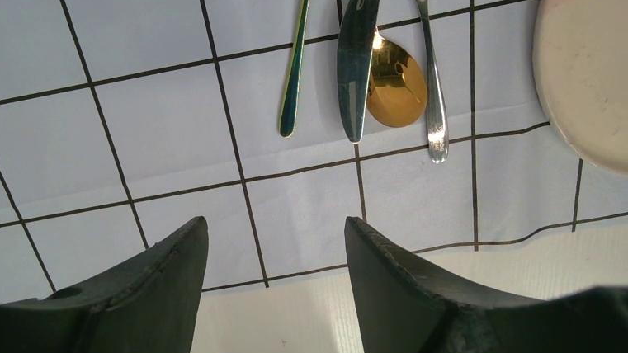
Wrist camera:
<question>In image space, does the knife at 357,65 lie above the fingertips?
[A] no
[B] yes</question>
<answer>B</answer>
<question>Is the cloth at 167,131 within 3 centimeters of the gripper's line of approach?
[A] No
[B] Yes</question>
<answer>A</answer>
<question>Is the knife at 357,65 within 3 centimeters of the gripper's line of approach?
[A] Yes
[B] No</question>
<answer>B</answer>
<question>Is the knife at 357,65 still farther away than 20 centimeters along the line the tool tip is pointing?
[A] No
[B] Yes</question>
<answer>A</answer>
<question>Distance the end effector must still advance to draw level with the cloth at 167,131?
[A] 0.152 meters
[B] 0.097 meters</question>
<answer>B</answer>
